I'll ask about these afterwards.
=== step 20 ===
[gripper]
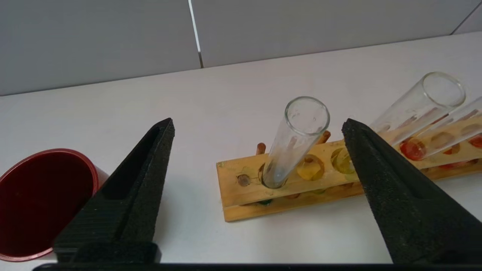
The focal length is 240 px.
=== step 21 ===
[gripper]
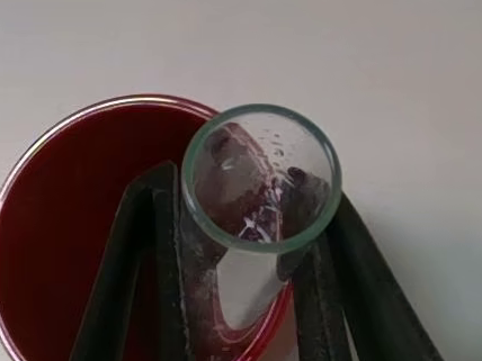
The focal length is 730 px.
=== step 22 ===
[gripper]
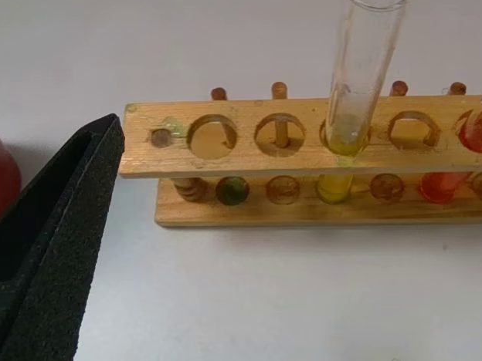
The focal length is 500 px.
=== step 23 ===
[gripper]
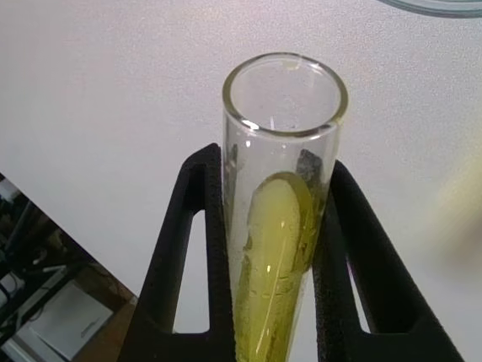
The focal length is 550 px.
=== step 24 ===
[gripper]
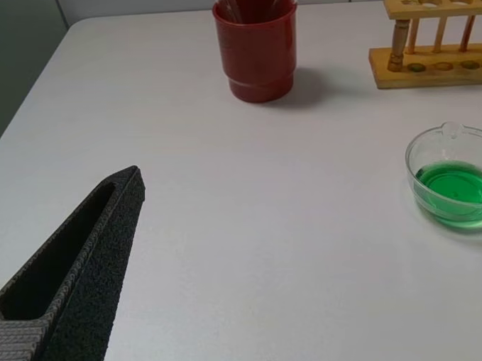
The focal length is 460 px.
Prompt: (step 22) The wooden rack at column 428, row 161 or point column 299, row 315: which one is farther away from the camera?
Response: point column 299, row 315

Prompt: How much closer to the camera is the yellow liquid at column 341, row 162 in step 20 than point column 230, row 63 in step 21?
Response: 10.0 cm

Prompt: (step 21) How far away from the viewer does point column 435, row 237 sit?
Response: 26.0 cm

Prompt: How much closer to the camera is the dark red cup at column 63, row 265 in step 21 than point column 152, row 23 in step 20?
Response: 6.9 cm

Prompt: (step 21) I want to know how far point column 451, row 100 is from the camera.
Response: 27.1 cm

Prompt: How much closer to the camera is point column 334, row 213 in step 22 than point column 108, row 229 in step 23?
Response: 12.9 cm

